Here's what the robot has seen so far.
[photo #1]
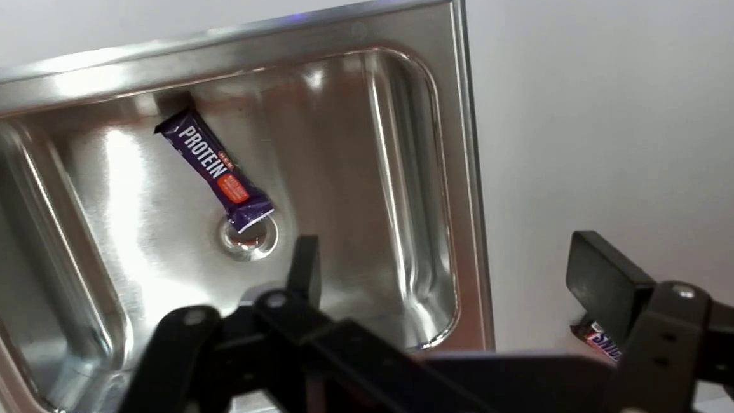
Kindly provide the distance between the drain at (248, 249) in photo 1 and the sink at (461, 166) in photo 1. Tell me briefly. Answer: Around 27 centimeters, point to point.
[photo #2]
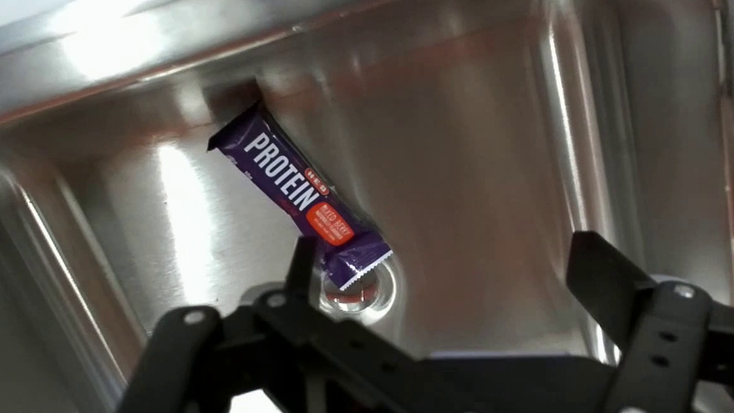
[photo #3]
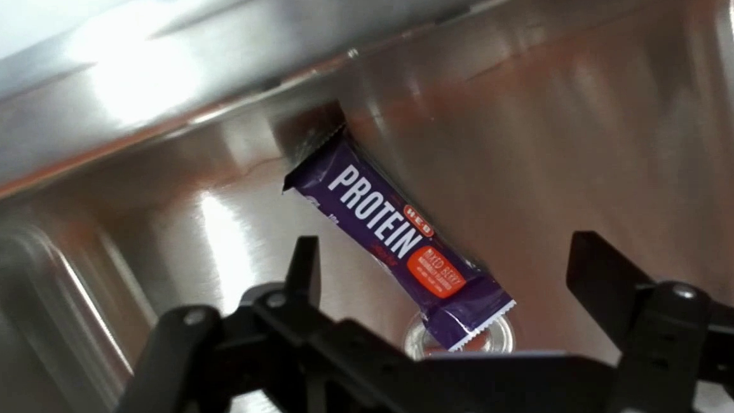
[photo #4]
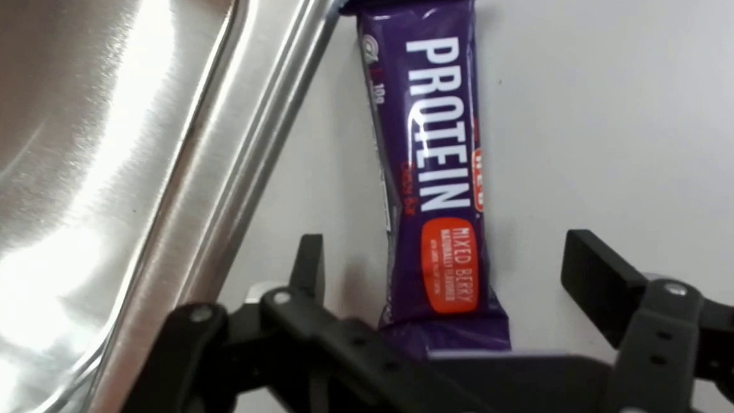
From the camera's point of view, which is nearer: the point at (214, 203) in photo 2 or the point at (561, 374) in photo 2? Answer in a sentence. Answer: The point at (561, 374) in photo 2 is in front.
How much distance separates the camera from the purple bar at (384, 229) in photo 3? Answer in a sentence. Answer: It's 25 centimeters away.
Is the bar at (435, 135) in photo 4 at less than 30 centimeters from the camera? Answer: Yes.
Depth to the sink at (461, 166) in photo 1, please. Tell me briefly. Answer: Roughly 41 centimeters.
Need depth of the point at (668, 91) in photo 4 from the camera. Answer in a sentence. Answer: Its depth is about 17 centimeters.
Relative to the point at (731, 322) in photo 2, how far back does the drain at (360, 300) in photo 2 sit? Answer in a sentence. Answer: I'd say 25 centimeters.
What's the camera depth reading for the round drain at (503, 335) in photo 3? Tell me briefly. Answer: Roughly 29 centimeters.
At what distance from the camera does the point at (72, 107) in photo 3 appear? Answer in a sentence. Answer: That's 14 centimeters.
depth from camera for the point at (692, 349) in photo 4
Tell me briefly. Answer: 9 centimeters, roughly.
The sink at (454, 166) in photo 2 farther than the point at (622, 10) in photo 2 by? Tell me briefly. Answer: 8 centimeters behind.
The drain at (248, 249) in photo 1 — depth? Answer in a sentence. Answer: It's about 53 centimeters away.
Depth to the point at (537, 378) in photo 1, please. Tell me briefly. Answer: 9 centimeters, roughly.
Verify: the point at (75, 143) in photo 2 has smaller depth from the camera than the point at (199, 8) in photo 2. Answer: No.
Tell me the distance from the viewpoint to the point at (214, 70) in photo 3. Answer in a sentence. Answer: The point at (214, 70) in photo 3 sits about 13 centimeters away.
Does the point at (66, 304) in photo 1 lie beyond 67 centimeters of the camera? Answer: No.
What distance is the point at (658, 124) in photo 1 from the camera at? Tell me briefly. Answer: Roughly 43 centimeters.
